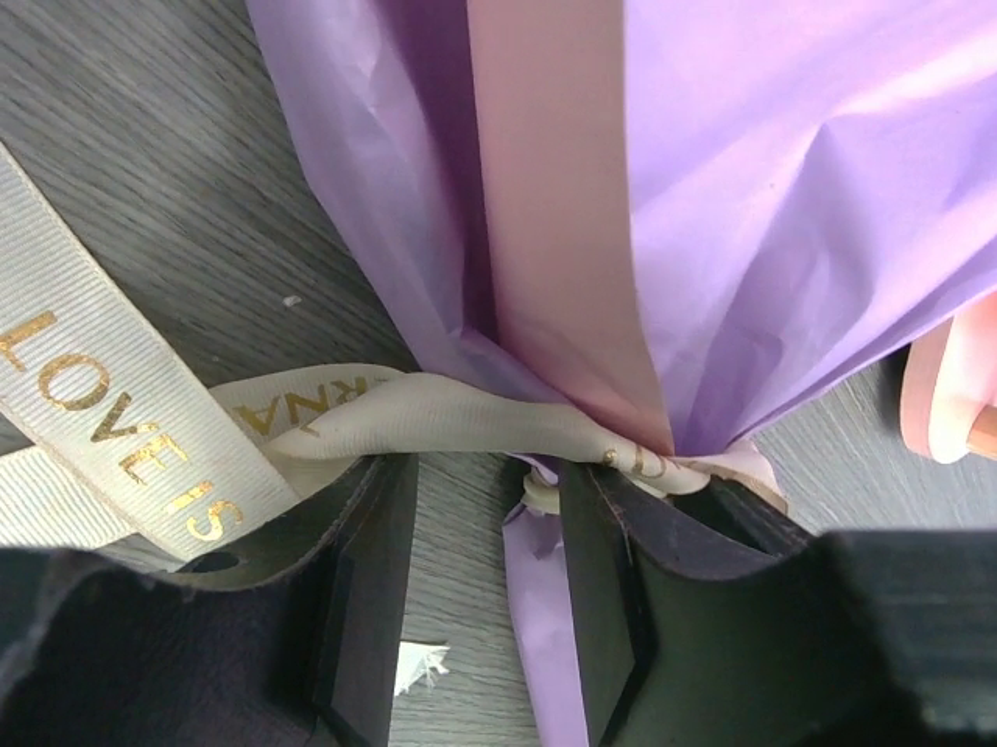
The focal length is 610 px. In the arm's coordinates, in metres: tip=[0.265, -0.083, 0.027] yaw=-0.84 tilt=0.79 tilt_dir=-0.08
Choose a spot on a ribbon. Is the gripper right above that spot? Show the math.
Ribbon: pixel (421, 428)
Where the gripper would land: (486, 451)
Offset right in the picture ≈ -0.021 m
Offset up in the picture ≈ 0.015 m
Picture right, in the arm's axes = (cos(yaw), sin(yaw)) = (cos(-0.84), sin(-0.84)) = (0.667, -0.745)
Picture up, in the arm's axes = (-sin(yaw), cos(yaw)) = (0.745, 0.667)
Move = offset right · picture right + offset up · picture up = -0.021 · (0.667, -0.745) + 0.015 · (0.745, 0.667) = (-0.003, 0.026) m
Goal = tip + move = (0.265, -0.083) + (-0.003, 0.026) = (0.262, -0.057) m
Distance to move = √((-0.003)² + 0.026²) = 0.026 m
Lined up (within 0.02 m)? 0.026 ≥ 0.02, so no
